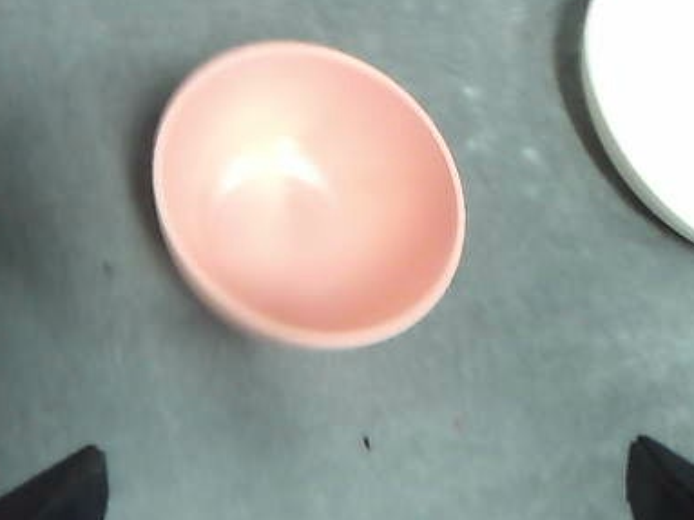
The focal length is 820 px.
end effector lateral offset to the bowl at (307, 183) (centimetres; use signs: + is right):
-2.8
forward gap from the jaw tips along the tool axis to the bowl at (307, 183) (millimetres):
240
